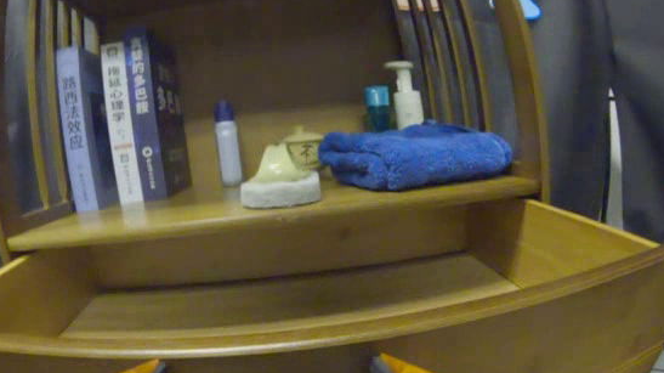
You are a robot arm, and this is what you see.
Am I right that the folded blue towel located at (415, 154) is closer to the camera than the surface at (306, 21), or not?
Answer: Yes
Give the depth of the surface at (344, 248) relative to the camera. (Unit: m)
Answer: 0.478 meters
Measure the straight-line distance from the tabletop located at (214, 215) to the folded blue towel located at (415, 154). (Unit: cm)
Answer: 19.5 centimeters
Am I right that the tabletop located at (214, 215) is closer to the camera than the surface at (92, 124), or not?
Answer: Yes
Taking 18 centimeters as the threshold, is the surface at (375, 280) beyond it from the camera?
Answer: Yes
